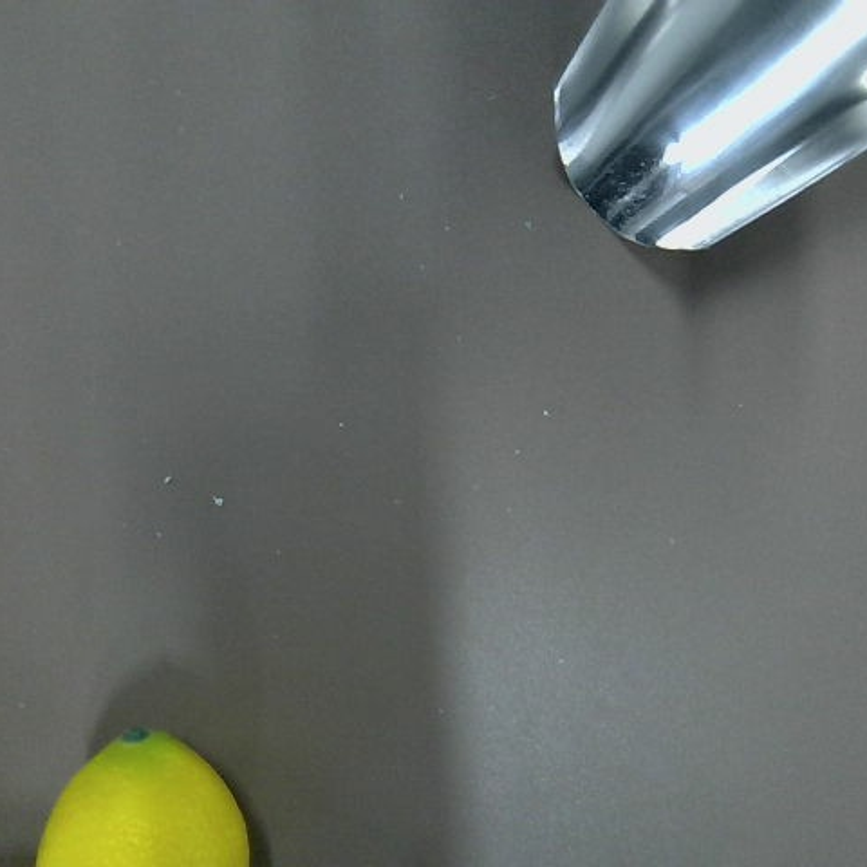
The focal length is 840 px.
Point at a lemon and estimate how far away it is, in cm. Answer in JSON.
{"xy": [145, 804], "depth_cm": 25.9}
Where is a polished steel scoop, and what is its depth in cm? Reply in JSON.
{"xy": [703, 109], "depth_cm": 25.7}
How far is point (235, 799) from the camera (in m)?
0.309
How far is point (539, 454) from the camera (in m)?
0.290
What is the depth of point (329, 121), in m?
0.282
